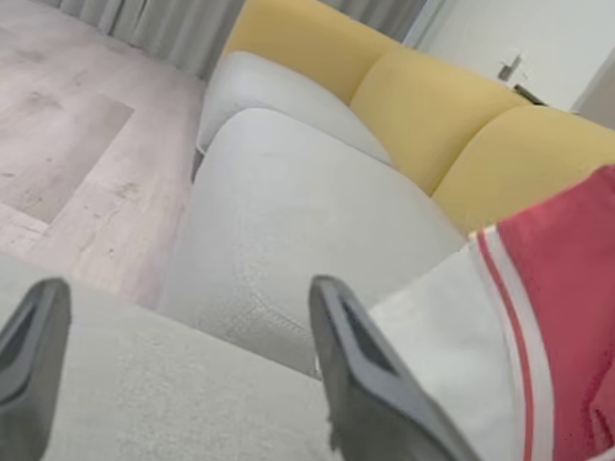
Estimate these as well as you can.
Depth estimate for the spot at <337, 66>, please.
2.819m
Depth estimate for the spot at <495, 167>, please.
1.541m
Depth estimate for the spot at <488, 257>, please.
0.329m
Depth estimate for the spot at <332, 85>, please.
2.837m
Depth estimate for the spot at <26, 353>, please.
0.081m
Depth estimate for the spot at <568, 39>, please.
2.128m
